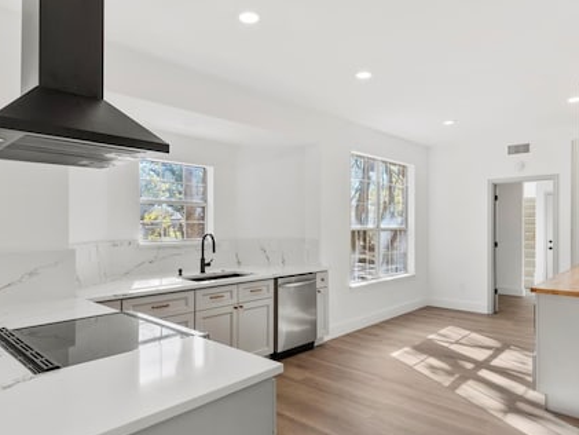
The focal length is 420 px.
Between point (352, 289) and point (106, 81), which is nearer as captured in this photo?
point (106, 81)

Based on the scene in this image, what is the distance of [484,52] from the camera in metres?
3.11

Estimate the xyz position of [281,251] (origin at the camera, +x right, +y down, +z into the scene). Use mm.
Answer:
(-95, 400, 5005)

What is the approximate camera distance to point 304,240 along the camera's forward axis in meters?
4.83

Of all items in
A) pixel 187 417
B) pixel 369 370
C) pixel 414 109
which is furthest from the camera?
pixel 414 109

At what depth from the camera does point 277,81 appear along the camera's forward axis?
12.3 feet

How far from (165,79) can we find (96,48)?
61.3 inches

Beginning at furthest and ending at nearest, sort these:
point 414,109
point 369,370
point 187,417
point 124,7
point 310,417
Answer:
point 414,109 → point 369,370 → point 310,417 → point 124,7 → point 187,417

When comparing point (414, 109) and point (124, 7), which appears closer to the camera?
point (124, 7)

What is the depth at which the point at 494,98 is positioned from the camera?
4.28 metres

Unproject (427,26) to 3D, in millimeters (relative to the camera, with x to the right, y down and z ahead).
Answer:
(890, -1230, 2696)

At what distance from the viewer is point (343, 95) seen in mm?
4168

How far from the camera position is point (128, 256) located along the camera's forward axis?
395 cm

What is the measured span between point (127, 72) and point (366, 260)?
3904mm

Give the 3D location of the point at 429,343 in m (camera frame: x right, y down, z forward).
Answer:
(1.59, 1.43, 4.76)

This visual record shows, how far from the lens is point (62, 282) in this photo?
8.54 ft

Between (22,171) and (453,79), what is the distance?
11.1 ft

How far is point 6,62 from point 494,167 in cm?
598

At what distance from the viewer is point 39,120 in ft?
4.67

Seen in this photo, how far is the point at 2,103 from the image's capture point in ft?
8.21

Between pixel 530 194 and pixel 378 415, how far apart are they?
280 inches

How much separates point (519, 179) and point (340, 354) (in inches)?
147

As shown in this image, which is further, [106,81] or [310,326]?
[310,326]
